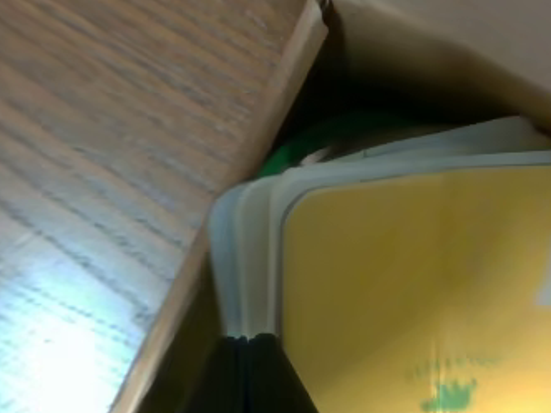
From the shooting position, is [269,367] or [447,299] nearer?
[269,367]

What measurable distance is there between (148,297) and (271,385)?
0.468ft

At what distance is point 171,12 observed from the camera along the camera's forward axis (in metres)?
0.192

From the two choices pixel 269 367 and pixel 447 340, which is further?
pixel 447 340

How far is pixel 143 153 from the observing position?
199 millimetres

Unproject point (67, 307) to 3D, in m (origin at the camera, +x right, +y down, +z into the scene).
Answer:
(-0.080, 0.039, 0.206)

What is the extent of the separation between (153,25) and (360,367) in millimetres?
142

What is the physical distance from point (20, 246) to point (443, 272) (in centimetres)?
15.9

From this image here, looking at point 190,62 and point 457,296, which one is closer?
point 457,296

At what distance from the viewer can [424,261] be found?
0.364 ft

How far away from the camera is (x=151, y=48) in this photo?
194mm

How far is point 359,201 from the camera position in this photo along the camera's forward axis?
107 mm

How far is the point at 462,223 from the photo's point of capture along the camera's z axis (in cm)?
11.1

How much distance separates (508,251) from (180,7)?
14.1cm

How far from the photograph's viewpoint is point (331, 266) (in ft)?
0.353

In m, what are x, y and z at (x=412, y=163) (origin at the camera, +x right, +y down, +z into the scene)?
(0.028, -0.009, 0.111)

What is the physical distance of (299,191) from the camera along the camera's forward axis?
0.106m

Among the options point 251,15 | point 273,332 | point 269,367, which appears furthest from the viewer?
point 251,15

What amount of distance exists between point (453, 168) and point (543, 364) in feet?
0.153

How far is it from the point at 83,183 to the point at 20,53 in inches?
2.08

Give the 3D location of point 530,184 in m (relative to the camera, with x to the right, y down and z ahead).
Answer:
(0.052, -0.005, 0.113)

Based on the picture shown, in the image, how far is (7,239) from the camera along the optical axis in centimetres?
20.0

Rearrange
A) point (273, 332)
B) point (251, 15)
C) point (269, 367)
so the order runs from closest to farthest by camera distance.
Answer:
point (269, 367) → point (273, 332) → point (251, 15)
